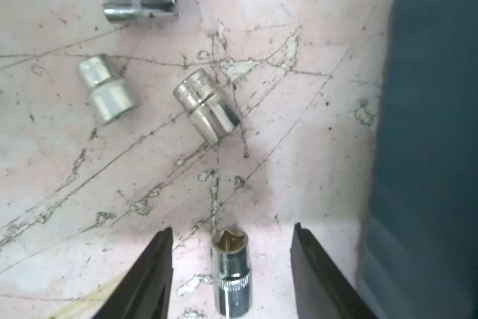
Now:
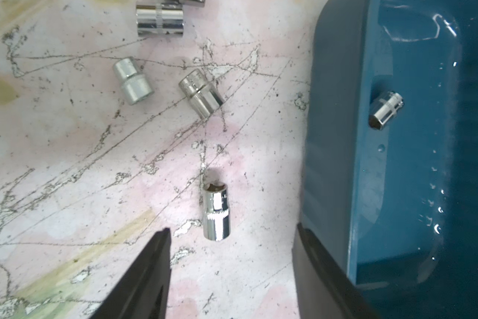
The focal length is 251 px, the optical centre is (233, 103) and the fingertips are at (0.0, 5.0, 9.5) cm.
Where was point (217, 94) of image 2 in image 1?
[231, 107]
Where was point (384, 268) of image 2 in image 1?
out of view
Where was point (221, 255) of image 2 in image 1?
out of view
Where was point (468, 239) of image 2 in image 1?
out of view
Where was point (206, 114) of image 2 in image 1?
[213, 137]
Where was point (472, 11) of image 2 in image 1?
out of view
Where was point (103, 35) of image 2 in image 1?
[68, 24]
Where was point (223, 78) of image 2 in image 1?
[244, 80]
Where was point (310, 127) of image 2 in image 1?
[379, 151]
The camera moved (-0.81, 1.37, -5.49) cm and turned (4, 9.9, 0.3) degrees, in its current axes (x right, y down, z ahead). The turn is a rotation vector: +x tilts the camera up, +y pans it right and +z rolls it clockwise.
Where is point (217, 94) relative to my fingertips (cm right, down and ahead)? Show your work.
Match in image 1: (231, 107)
Lens distortion: small
With the camera's turn undone = (231, 107) rotated by (-4, -9.9, -0.3) degrees = (187, 125)
Parallax in y = 125 - 94 = 31 px
Pixels from centre = 125 - 103 = 22 px
Depth = (focal length * move down - pixels from centre * move ahead) / parallax = (251 * 1.37 - 22 * (-5.49)) / 31 = (343.87 - (-120.78)) / 31 = 464.65 / 31 = 15.0 cm
Right of the camera = (x - centre x) * depth / focal length = (217 - 233) * 15.0 / 251 = -1.0 cm
Down from the camera = (y - centre y) * depth / focal length = (94 - 103) * 15.0 / 251 = -0.5 cm
From the fingertips = (right, down, depth) - fingertips = (-1.0, -0.5, 15.0) - (0.0, 5.0, 9.5) = (-1.0, -5.5, 5.5) cm
Between the fingers? no
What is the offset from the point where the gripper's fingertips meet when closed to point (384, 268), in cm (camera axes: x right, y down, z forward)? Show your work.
Match in image 1: out of view, so can't triangulate
Depth by eye ~ 21.0 cm
Right of the camera ~ 12.7 cm
Down from the camera ~ 12.9 cm
From the fingertips = (right, down, depth) - fingertips = (12.7, 12.9, 21.0) - (0.0, 5.0, 9.5) = (12.7, 7.9, 11.5) cm
Between the fingers? no
